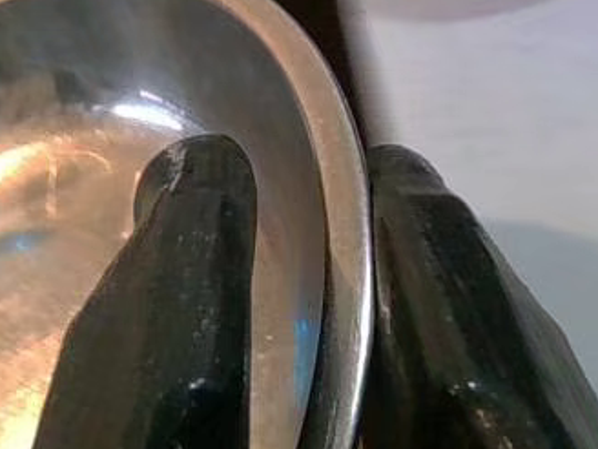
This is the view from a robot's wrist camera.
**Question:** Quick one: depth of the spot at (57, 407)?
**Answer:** 2.4 in, roughly.

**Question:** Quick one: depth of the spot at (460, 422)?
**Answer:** 2.5 in, roughly.

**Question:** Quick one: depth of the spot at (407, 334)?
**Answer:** 2.7 in, roughly.

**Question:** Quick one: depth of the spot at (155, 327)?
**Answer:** 2.5 in, roughly.

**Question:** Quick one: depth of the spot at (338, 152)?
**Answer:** 3.5 in, roughly.

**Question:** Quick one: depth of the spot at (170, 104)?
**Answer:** 6.3 in, roughly.

